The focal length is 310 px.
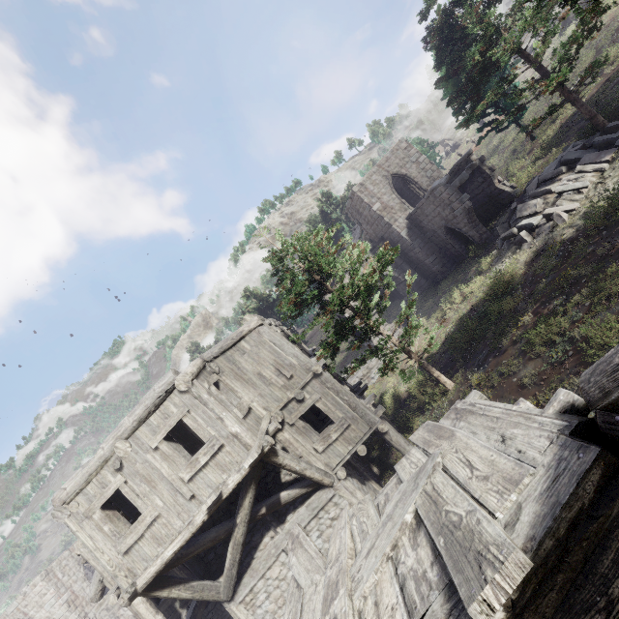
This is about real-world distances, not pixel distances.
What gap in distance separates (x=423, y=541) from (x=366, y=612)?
2.69 feet

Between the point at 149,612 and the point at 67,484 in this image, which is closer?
the point at 67,484

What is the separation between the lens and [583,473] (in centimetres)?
211

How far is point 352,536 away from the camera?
4.30 m

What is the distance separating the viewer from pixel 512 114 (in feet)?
48.7

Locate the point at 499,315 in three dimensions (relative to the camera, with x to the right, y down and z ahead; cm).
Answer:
(798, 26, 1300)

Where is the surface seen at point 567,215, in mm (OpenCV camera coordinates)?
(10560, -3863, 12680)

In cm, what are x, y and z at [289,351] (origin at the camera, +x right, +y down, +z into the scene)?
(-67, 143, 1053)

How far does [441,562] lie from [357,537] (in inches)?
74.4

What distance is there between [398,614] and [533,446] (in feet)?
5.77

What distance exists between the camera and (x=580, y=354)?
8.07 metres

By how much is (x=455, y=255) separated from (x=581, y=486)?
2310cm

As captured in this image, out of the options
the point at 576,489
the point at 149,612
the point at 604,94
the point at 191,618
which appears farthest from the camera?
the point at 604,94

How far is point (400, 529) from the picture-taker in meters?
3.31

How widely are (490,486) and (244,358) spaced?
8747mm

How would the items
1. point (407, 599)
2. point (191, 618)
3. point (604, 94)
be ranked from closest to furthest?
point (407, 599), point (191, 618), point (604, 94)

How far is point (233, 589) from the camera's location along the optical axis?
9.38m

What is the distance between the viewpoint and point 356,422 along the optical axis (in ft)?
34.0

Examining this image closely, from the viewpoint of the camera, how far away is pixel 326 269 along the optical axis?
38.5 feet

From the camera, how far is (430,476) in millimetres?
3625

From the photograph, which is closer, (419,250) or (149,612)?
(149,612)

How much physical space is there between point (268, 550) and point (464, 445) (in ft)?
29.8

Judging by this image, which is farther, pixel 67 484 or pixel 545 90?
pixel 545 90
